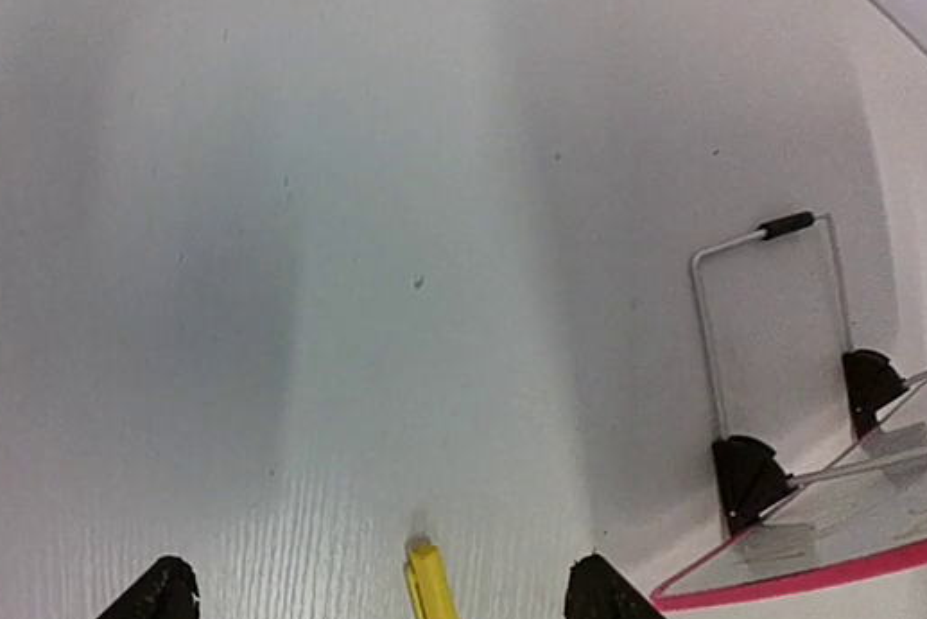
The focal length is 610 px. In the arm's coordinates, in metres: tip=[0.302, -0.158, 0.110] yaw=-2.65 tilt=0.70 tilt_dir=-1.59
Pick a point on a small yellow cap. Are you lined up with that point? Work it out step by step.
Small yellow cap: pixel (433, 601)
Going straight down, the gripper lands at: (258, 470)
Gap right in the image ≈ 0.064 m
Gap up in the image ≈ -0.055 m
Image right, in the arm's axes = (cos(yaw), sin(yaw)) = (cos(-2.65), sin(-2.65)) = (-0.882, -0.472)
Image up, in the arm's axes = (-sin(yaw), cos(yaw)) = (0.472, -0.882)
Move = gap right × image right + gap up × image up = 0.064 × (-0.882, -0.472) + (-0.055) × (0.472, -0.882) = (-0.082, 0.018) m
Goal = tip + move = (0.302, -0.158) + (-0.082, 0.018) = (0.220, -0.140) m
Length of the move = √((-0.082)² + 0.018²) = 0.084 m
Lined up (within 0.02 m)? 0.084 ≥ 0.02, so no
